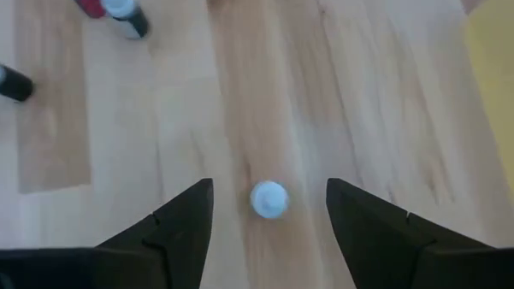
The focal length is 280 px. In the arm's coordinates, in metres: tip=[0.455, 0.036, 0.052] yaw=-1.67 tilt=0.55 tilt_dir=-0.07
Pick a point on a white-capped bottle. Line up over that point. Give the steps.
White-capped bottle: at (268, 198)
Going straight down, the gripper lands at: (265, 189)
Gap right in the picture ≈ 0.000 m
Gap up in the picture ≈ -0.004 m
Picture right, in the arm's axes = (cos(yaw), sin(yaw)) = (cos(-1.67), sin(-1.67)) = (-0.099, -0.995)
Picture up, in the arm's axes = (-sin(yaw), cos(yaw)) = (0.995, -0.099)
Move = gap right × picture right + gap up × picture up = 0.000 × (-0.099, -0.995) + (-0.004) × (0.995, -0.099) = (-0.004, 0.000) m
New position = tip + move = (0.455, 0.036) + (-0.004, 0.000) = (0.451, 0.036) m
Distance to move = √((-0.004)² + 0.000²) = 0.004 m
Lined up to begin with (within 0.02 m)? 0.004 < 0.02, so yes
